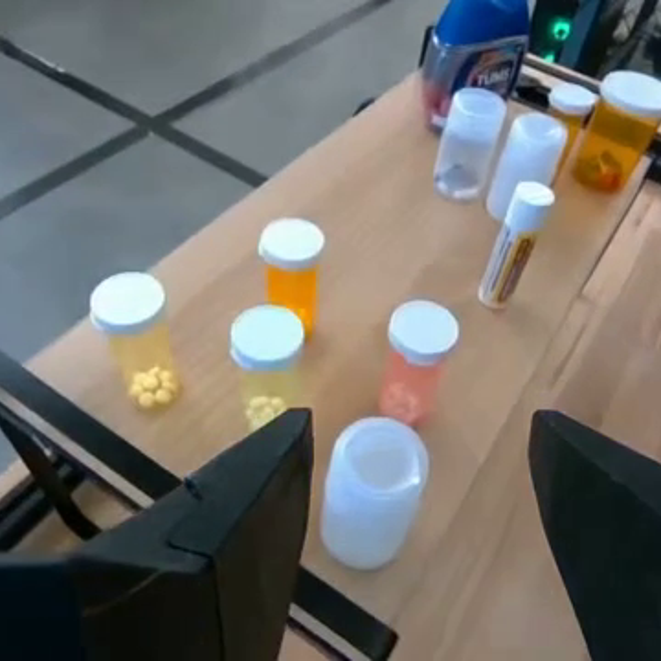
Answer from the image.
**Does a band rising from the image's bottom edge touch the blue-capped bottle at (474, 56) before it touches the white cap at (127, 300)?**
No

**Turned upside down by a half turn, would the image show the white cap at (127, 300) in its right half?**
Yes

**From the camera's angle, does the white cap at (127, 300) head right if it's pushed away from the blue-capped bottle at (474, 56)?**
No

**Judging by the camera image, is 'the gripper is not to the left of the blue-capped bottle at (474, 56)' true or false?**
False

